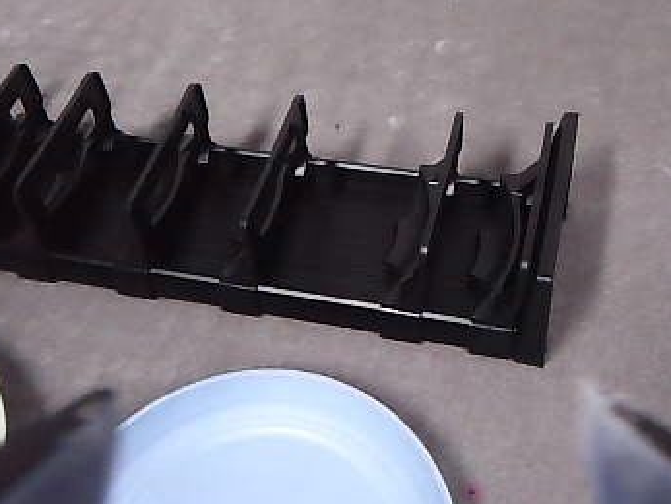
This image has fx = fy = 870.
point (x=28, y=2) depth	0.731 m
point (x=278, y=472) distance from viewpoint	0.454 m
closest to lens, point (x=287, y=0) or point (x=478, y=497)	Point (x=478, y=497)
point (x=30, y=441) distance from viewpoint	0.106 m
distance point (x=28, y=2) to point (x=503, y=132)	0.414 m
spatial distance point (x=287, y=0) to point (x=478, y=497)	0.430 m
